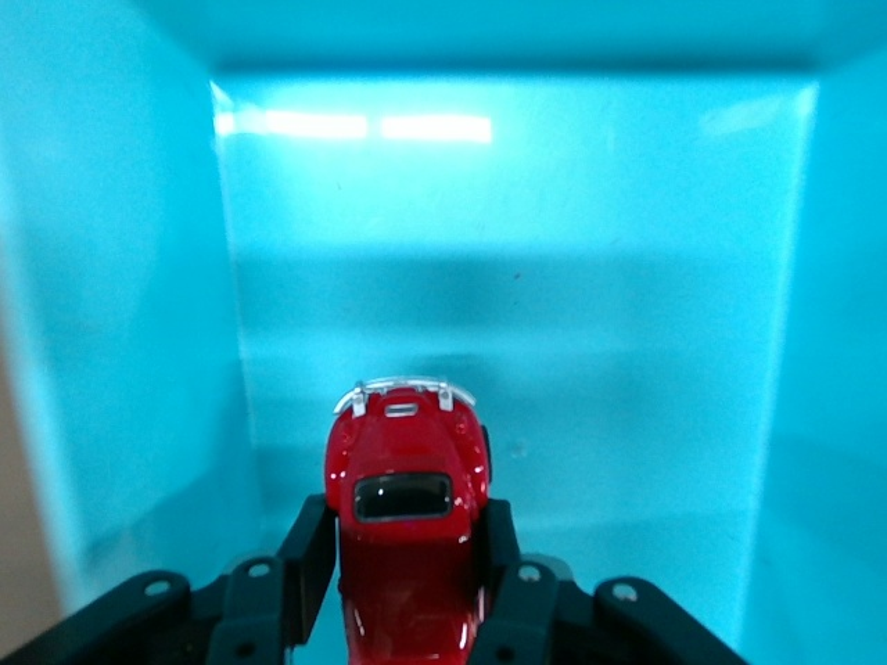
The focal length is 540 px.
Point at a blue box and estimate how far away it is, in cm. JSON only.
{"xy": [596, 214], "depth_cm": 20.7}
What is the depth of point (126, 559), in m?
0.14
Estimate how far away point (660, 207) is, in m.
0.21
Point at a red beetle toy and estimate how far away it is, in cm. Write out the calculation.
Location: (408, 450)
Edges: (340, 520), (477, 520)
Span in the image = 477 - 340 = 137 px
Actual span: about 3.5 cm
Distance from the camera = focal length * actual span / span in the image = 540 * 3.5 / 137 = 13.8 cm
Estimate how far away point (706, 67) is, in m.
0.20
